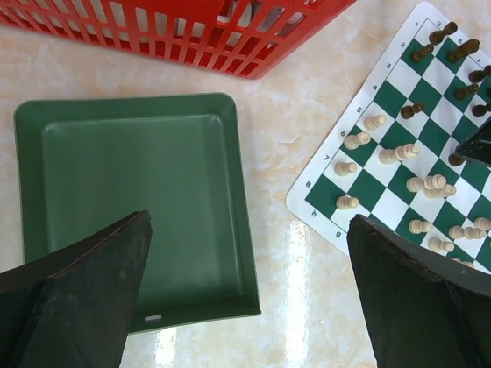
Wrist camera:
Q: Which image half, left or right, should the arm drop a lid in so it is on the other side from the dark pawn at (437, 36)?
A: left
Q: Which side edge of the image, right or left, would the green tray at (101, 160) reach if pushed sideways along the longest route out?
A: right
